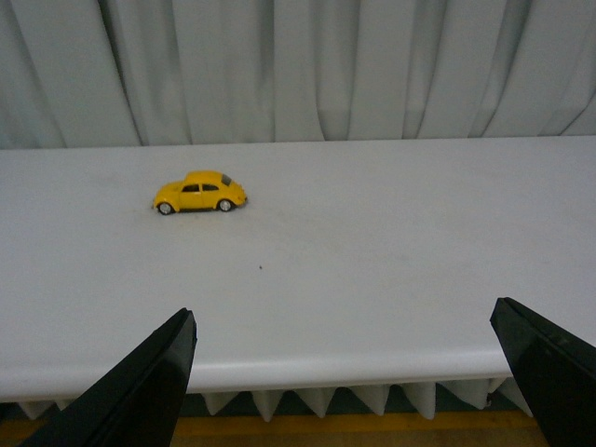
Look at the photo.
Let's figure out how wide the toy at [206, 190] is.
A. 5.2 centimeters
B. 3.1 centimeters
A

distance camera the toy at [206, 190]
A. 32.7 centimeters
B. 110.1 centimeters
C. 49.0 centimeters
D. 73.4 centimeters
C

